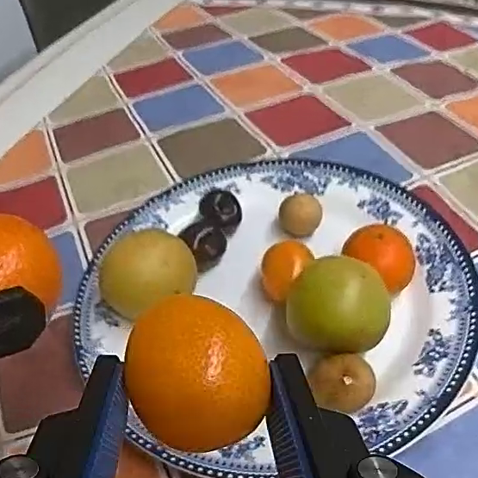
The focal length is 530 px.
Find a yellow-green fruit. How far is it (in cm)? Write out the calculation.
Position in the image: (146, 265)
Endpoints: (100, 290), (190, 249)
Size in pixels = √((190 − 100)² + (290 − 249)²) = 99 px
Real size ≈ 5.0 cm
Depth = focal length × real size / size in pixels = 530 × 5.0 / 99 = 26.8 cm
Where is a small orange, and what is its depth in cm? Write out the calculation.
Position in the image: (195, 363)
Endpoints: (196, 295), (196, 451)
Size in pixels = 451 − 295 = 156 px
Real size ≈ 3.5 cm
Depth = focal length × real size / size in pixels = 530 × 3.5 / 156 = 11.9 cm
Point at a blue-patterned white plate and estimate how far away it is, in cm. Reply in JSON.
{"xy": [425, 358], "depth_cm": 23.0}
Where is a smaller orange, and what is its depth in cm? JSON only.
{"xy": [376, 245], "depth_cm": 25.8}
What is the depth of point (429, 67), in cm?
45.6
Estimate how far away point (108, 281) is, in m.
0.26
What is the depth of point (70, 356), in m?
0.28
